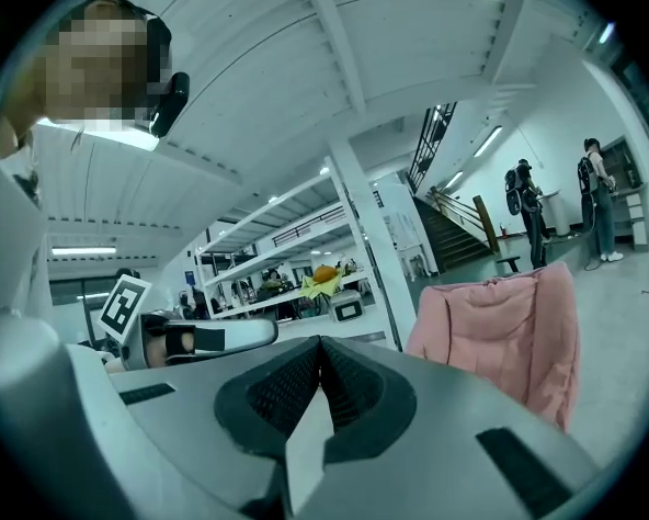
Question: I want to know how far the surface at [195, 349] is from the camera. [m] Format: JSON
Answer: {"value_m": 0.11}

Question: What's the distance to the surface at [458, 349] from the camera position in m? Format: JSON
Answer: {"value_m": 0.53}

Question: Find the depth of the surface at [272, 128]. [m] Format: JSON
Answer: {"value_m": 1.63}

